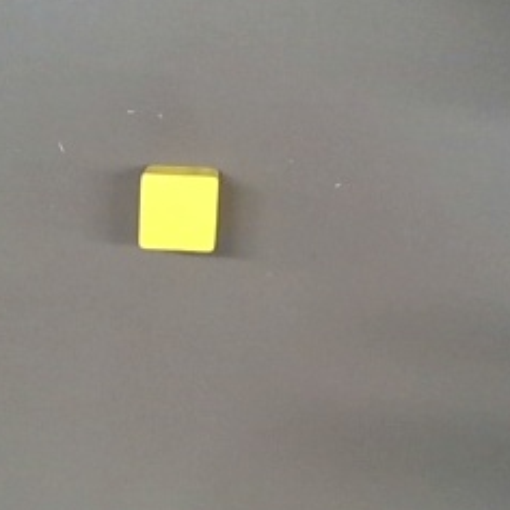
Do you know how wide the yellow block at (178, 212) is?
~5.0 centimeters

